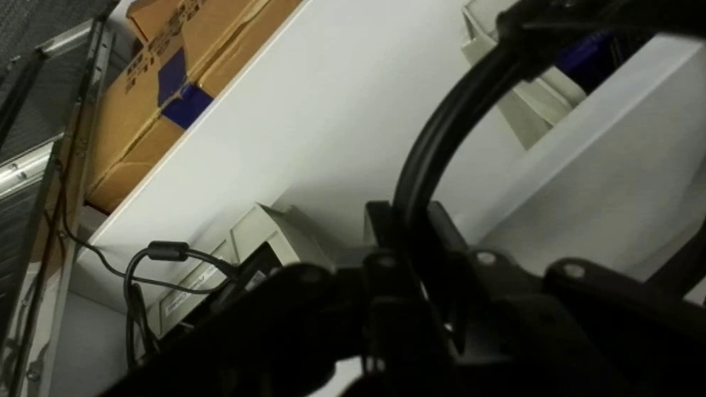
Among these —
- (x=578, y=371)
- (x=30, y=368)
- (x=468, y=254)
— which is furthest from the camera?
(x=30, y=368)

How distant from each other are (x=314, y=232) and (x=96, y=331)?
0.263 metres

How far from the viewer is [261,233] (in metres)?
0.547

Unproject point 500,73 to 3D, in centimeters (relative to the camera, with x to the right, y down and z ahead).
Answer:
(4.0, -3.4, 14.3)

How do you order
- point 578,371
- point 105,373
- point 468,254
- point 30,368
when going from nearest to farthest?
point 578,371 < point 468,254 < point 30,368 < point 105,373

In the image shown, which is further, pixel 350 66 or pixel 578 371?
pixel 350 66

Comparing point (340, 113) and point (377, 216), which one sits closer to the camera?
point (377, 216)

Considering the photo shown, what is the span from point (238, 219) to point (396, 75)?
9.22 inches

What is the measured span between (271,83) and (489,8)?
225 mm

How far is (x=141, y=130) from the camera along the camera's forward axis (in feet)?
1.968

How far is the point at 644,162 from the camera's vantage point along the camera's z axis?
0.205m

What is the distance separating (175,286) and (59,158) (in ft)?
0.733

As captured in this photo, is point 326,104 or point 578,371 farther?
point 326,104

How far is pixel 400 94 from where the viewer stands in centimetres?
57.0

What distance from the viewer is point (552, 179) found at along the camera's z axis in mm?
194

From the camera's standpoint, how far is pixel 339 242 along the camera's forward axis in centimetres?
64.0

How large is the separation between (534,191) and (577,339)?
0.108 m

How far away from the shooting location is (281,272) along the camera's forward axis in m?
0.122

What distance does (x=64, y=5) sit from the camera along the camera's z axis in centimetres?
122.7

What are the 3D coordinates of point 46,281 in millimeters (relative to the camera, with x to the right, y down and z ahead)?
(-291, 79, 479)

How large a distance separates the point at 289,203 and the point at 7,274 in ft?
0.937

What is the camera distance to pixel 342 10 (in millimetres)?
510

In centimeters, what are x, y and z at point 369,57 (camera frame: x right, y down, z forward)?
(1.7, -14.5, 54.1)
